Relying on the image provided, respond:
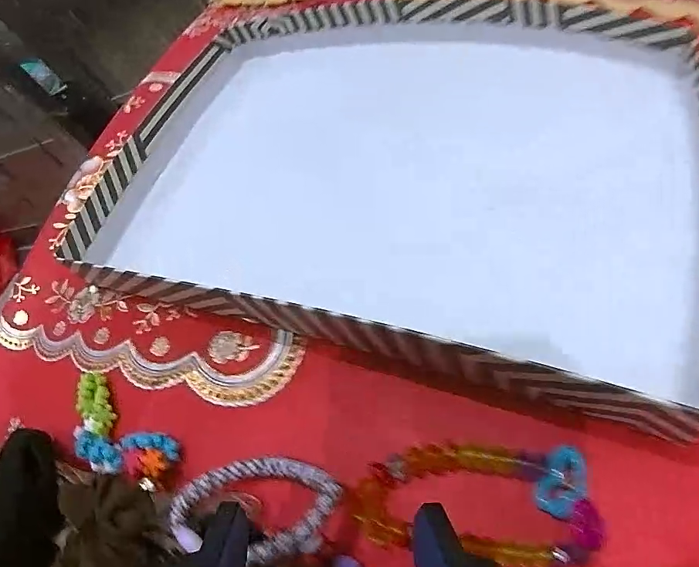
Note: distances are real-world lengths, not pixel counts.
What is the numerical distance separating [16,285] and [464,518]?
0.341 metres

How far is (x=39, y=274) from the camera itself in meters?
0.303

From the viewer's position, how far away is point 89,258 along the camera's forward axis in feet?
0.880

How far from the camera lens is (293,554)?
0.468 ft

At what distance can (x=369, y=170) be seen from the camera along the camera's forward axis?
0.240 metres

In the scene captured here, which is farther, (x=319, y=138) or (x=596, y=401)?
(x=319, y=138)

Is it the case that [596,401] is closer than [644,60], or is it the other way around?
[596,401]

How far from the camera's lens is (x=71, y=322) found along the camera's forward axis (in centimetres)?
27.0

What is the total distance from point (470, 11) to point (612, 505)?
0.272 meters

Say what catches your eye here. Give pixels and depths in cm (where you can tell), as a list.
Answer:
- grey braided bracelet [254,496]
- striped tray [392,342]: 15.7 cm
- amber bead bracelet [478,504]

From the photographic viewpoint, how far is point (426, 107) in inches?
9.98

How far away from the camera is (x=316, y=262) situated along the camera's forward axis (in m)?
0.218

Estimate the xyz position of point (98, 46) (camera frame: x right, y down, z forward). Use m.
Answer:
(-0.537, -0.574, 0.879)

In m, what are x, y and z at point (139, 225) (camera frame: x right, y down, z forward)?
(-0.134, -0.043, 0.288)

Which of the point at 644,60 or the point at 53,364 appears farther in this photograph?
the point at 53,364

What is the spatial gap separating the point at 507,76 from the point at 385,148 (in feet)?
0.290

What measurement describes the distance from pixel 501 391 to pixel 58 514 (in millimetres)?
215

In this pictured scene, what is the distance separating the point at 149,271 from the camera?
260mm
